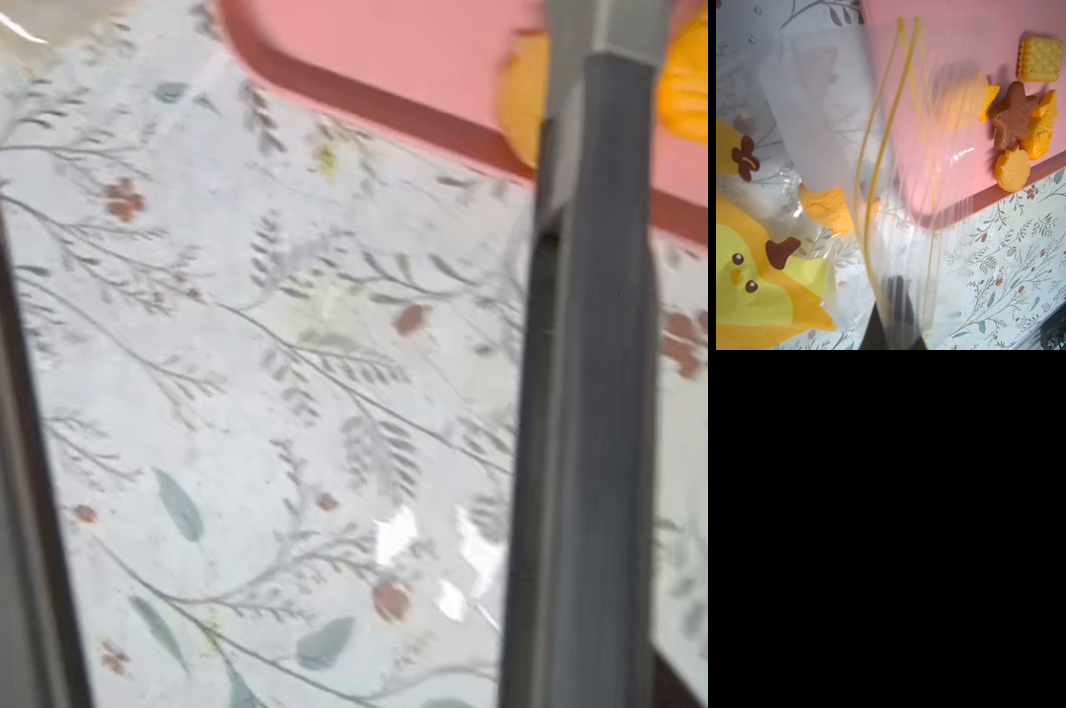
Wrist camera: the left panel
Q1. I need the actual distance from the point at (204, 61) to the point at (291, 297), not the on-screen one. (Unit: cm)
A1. Looks like 7.5 cm.

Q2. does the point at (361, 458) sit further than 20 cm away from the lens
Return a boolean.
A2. true

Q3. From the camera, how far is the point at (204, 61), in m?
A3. It's roughly 0.305 m from the lens.

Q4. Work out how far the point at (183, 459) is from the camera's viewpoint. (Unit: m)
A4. It's about 0.333 m away.

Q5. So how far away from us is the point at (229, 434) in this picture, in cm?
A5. 32.6 cm or so.

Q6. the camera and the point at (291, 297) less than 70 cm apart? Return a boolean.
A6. true

